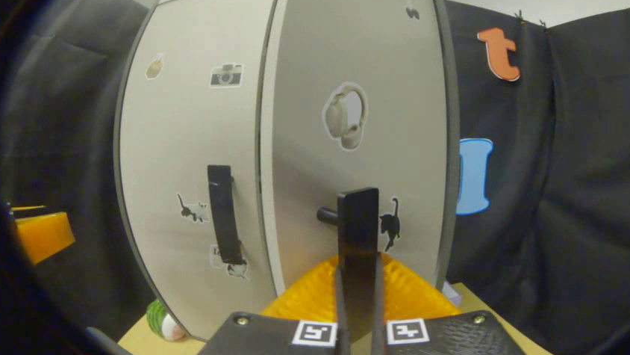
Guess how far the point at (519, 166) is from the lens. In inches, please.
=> About 7.4 in
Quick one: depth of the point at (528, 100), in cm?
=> About 16.9 cm
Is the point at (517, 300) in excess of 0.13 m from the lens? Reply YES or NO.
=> YES
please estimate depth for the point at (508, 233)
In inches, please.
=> About 8.3 in
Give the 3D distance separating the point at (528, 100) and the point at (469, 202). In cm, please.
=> About 14.9 cm
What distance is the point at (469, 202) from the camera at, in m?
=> About 0.208 m
